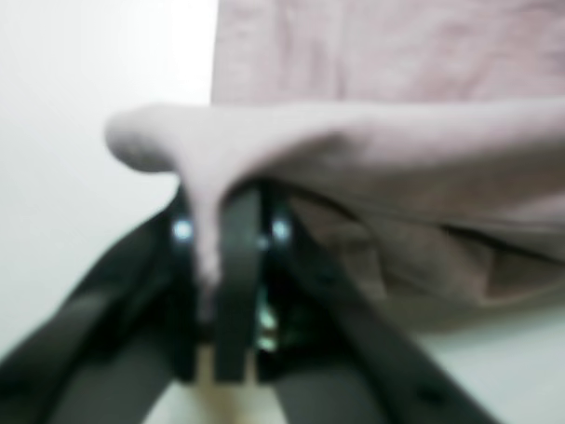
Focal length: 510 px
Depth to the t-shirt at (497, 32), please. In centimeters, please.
21
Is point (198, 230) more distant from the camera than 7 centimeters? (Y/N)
Y
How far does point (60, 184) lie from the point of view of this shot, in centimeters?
20
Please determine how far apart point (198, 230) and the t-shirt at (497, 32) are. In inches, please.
7
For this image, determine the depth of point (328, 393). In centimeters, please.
8
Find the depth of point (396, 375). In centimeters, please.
7
